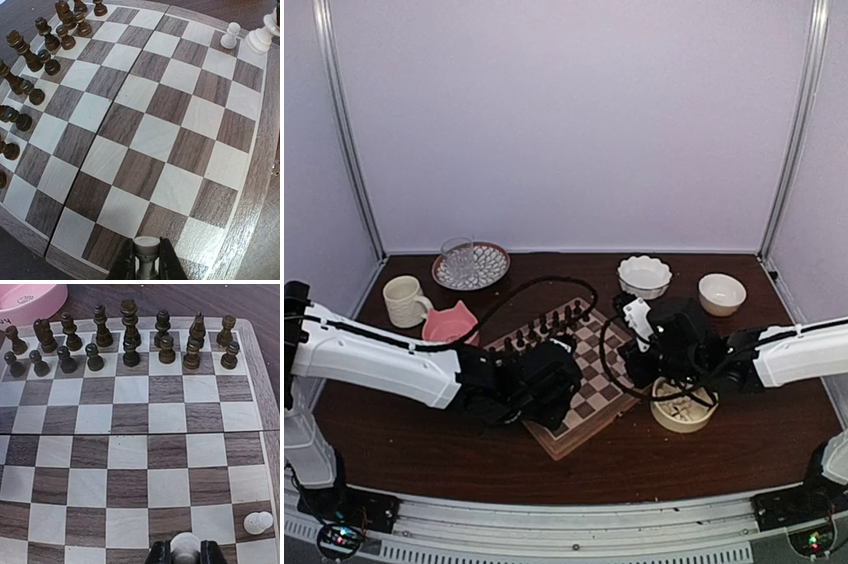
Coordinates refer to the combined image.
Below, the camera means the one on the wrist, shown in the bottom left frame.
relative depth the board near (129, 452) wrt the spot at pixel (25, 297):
-5 inches
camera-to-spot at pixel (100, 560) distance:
7 inches
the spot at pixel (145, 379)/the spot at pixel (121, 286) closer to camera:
The spot at pixel (145, 379)
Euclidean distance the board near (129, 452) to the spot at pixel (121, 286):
10 inches
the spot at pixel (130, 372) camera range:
10 inches
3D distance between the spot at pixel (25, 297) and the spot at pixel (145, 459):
12 inches
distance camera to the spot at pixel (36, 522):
7 inches
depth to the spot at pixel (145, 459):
8 inches
